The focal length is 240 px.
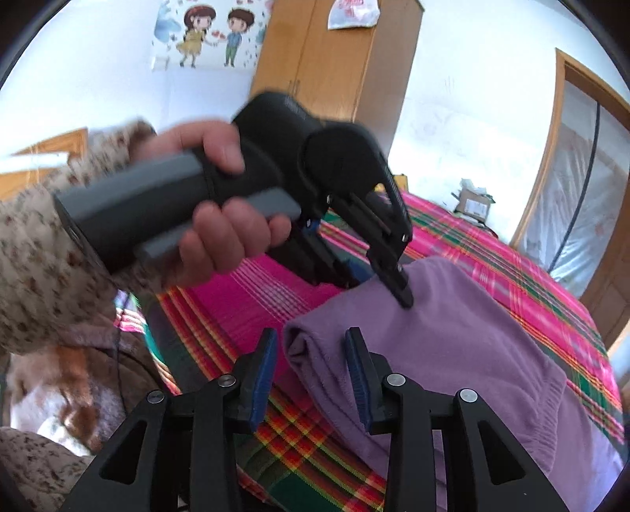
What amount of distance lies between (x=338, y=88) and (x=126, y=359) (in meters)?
1.312

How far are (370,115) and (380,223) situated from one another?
120.9 cm

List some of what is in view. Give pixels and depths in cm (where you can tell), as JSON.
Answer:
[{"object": "plaid bed cover", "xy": [492, 252], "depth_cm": 43.9}, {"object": "ribbed hem", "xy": [551, 418]}, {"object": "garment", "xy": [433, 355], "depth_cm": 14.8}]

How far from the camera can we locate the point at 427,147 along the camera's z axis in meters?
1.269

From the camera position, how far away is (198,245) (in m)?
0.088

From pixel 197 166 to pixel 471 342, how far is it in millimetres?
211

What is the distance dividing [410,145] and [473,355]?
155.9 centimetres

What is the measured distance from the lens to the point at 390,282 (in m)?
0.175

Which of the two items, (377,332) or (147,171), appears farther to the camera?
(377,332)

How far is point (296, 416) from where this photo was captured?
0.120 meters

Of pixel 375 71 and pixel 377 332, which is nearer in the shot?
pixel 377 332

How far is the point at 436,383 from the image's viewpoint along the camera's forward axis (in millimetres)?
130

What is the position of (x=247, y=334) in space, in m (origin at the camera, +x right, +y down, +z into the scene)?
(-0.048, 0.046, 0.166)

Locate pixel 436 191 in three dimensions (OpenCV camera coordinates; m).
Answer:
(0.767, -0.498, 1.338)

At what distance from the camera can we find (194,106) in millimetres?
1079

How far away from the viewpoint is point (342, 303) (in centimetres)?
15.6

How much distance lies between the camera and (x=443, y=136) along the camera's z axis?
1.170 meters

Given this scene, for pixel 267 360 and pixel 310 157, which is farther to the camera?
pixel 310 157
